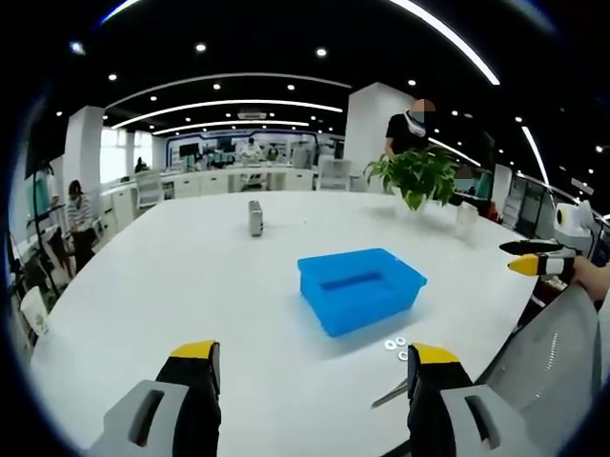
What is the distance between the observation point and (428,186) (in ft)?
2.072

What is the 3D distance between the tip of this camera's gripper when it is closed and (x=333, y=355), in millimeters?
113

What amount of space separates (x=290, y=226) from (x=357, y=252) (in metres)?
0.298

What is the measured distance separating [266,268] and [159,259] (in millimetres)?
254

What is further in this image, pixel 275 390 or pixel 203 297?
pixel 203 297

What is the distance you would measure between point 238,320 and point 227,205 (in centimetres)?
65.6

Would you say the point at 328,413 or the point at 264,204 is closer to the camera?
the point at 328,413

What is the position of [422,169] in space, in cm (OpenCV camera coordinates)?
(37.7, -27.9, 60.3)

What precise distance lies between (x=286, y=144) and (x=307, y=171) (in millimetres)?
2668

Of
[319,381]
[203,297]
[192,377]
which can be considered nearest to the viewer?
[192,377]

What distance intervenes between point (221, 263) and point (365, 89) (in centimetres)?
392.3

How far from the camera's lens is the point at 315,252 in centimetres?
43.8

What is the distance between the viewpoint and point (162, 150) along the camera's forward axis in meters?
4.494

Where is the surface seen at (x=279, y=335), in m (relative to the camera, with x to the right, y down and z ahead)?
(-0.045, 0.107, 0.227)

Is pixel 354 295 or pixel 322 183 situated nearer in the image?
pixel 354 295

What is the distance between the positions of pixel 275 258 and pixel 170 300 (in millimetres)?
224

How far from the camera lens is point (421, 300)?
0.307 m

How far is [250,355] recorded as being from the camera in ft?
0.637

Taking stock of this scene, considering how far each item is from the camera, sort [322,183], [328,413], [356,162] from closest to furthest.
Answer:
[328,413]
[322,183]
[356,162]

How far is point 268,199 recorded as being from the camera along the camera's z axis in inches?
34.94

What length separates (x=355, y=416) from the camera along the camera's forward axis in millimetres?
137

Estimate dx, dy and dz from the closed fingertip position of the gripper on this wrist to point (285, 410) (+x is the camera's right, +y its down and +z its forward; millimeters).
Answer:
(-32, 92, 24)

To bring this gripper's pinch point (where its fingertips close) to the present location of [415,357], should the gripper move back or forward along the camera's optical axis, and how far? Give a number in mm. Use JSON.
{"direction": "back", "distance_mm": 30}

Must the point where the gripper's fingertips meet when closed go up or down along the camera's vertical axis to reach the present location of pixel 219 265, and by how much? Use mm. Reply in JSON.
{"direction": "up", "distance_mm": 26}

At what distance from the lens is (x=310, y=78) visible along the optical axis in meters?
2.802

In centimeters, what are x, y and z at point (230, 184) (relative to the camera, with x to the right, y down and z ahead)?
(-119.5, -89.1, 249.9)

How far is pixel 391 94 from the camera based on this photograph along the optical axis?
250.8cm
